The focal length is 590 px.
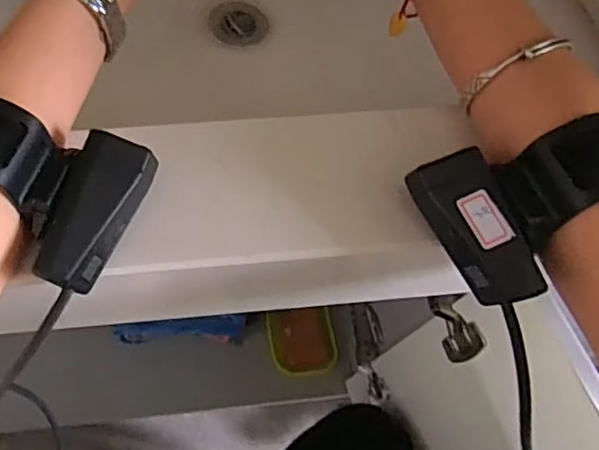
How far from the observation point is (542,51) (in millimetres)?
295

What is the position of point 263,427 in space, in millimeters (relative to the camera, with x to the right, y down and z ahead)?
(-72, 335, 1057)

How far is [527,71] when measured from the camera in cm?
29.3

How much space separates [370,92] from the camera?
1.874 feet

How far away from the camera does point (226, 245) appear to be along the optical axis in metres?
0.293

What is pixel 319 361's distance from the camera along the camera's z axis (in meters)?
0.828

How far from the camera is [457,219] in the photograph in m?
0.288

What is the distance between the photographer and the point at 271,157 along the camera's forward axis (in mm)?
315

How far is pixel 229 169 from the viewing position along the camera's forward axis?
0.308 m

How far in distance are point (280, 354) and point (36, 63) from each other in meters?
0.626

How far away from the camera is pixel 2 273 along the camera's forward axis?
241 mm

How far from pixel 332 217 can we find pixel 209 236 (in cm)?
6.4

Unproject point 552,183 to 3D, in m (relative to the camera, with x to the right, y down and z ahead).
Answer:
(0.108, -0.021, 0.280)

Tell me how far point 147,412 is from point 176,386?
5.0 centimetres

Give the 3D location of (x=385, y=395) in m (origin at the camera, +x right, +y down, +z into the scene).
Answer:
(0.087, 0.181, 0.708)
